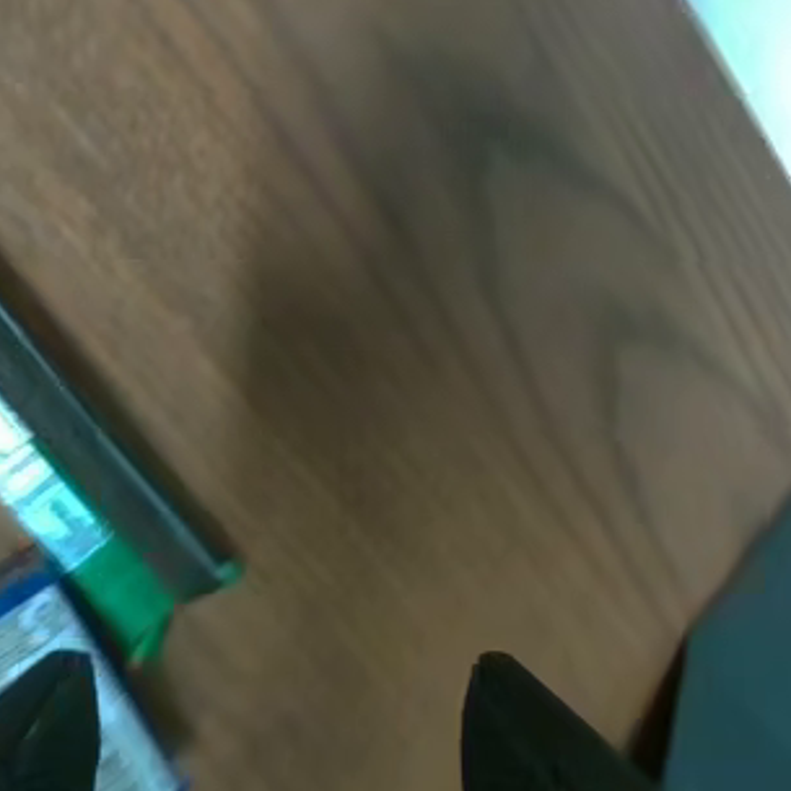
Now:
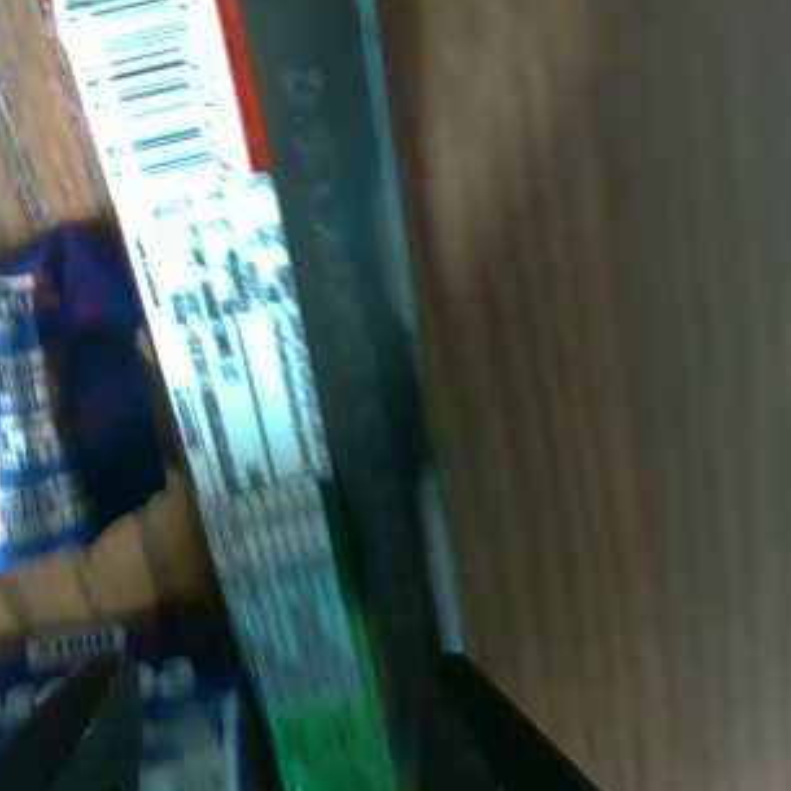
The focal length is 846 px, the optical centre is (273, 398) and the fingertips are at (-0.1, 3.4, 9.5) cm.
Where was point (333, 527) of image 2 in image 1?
[50, 460]
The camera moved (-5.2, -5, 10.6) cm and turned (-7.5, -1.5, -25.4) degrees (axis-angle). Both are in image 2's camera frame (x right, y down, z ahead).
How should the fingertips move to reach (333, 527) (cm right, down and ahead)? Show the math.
Same point in image 1: (50, 460)
Lens distortion: small
Corrected for the turn = (50, 460) rotated by (7.5, 1.5, 25.4) degrees = (91, 256)
Parallax in y = 256 - 527 = -271 px
Pixels from centre = 256 - 398 = -142 px
Depth = (focal length * move down - pixels from centre * move ahead) / parallax = (846 * (-5) - (-142) * 10.6) / (-271) = (-4230 - (-1505.2)) / (-271) = -2724.8 / (-271) = 10.1 cm
Right of the camera = (x - centre x) * depth / focal length = (333 - 273) * 10.1 / 846 = 0.7 cm
Down from the camera = (y - centre y) * depth / focal length = (527 - 398) * 10.1 / 846 = 1.5 cm
From the fingertips = (right, down, depth) - fingertips = (0.7, 1.5, 10.1) - (-0.1, 3.4, 9.5) = (0.8, -1.9, 0.6) cm
Is that point where the fingertips would close? maybe
